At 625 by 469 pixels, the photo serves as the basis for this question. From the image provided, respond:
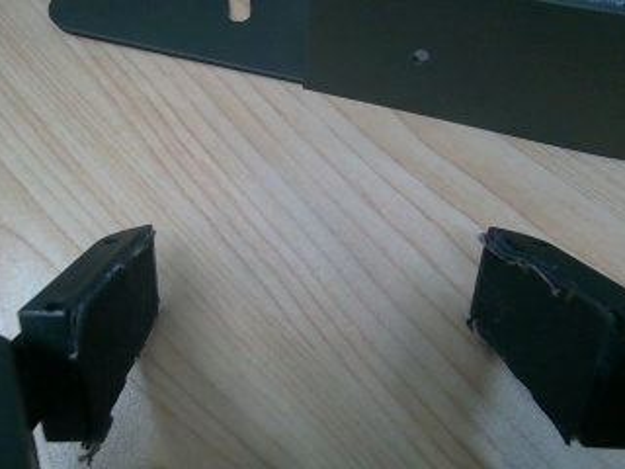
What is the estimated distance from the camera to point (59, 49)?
14.0 cm

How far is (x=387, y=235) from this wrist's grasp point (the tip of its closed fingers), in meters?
0.023

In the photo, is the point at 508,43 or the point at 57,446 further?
the point at 508,43

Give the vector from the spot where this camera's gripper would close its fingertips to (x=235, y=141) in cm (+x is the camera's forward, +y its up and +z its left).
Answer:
(1.4, 3.4, 2.1)

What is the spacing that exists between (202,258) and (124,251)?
1.28 inches

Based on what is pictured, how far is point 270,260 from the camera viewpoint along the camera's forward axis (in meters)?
0.109

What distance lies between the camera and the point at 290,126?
131mm

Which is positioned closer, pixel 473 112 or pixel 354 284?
pixel 354 284

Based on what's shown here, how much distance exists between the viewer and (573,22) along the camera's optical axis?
0.105m

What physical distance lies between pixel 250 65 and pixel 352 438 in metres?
0.114

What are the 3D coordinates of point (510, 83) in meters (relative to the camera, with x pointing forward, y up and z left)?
(0.121, 0.041, -0.054)

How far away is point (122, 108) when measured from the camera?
0.424 ft

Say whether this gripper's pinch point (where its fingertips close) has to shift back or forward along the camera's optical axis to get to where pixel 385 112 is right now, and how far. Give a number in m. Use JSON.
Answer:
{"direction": "forward", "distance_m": 0.023}

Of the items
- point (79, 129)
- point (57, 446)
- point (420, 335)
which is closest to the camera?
point (57, 446)

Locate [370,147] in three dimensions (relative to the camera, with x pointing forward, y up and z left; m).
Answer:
(0.129, 0.026, -0.017)

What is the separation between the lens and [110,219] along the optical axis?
0.111 metres

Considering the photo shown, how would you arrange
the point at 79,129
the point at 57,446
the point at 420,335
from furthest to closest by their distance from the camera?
the point at 79,129 → the point at 420,335 → the point at 57,446

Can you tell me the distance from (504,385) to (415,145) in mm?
69

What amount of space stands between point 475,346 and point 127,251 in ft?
0.264

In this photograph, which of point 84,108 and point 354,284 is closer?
point 354,284

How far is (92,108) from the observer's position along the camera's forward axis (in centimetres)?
12.8

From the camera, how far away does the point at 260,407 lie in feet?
0.304

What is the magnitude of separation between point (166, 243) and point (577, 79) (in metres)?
0.115

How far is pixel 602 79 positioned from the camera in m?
0.115

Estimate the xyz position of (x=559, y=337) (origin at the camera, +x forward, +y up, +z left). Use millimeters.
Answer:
(68, -16, -37)

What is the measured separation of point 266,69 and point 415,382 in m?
0.104

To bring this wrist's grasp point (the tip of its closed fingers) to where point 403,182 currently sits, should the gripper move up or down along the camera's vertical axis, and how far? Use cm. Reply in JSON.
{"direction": "up", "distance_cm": 2.1}
